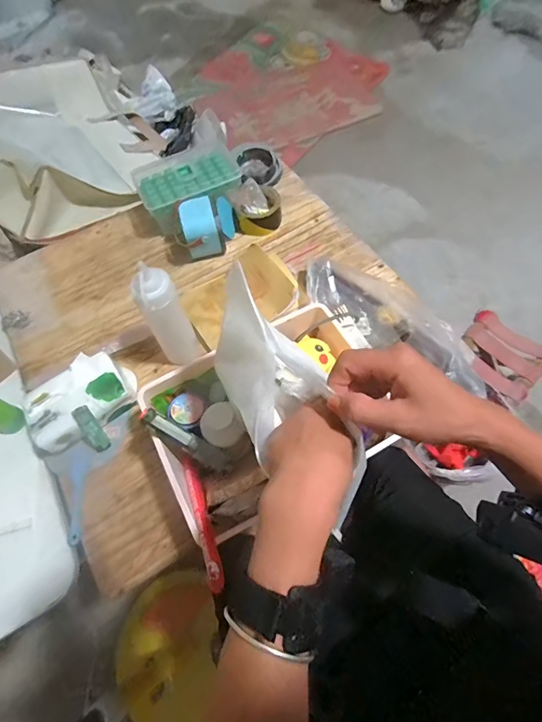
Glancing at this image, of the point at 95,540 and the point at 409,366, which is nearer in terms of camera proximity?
the point at 409,366

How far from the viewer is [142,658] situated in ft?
2.937

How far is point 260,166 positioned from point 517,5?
219.5 centimetres

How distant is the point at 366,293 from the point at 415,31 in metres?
2.143

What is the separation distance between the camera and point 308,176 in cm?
162.3

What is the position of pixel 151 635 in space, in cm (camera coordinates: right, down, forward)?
(-27.9, 64.2, 91.9)

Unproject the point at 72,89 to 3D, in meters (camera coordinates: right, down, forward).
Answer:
(-0.506, -0.693, 1.001)

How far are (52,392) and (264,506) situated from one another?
441mm

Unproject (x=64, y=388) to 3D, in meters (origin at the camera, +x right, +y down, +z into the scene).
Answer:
(-0.304, 0.041, 0.579)

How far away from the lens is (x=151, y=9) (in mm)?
1747

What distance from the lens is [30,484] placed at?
0.623m

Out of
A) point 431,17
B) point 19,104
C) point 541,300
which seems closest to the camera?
point 19,104

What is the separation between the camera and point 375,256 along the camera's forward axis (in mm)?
741

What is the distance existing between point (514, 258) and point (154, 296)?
4.652 ft

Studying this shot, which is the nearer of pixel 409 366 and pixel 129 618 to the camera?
pixel 409 366

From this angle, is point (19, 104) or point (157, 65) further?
point (157, 65)

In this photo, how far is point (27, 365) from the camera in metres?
0.670

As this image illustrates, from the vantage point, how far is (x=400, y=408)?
0.925 feet

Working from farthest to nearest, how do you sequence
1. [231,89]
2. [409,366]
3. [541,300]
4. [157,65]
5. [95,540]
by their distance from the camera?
[157,65] → [231,89] → [541,300] → [95,540] → [409,366]

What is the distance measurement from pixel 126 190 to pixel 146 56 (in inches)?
59.89

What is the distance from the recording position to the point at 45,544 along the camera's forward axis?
596 millimetres

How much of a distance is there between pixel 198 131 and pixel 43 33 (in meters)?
1.497

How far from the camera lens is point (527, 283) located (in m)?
1.409
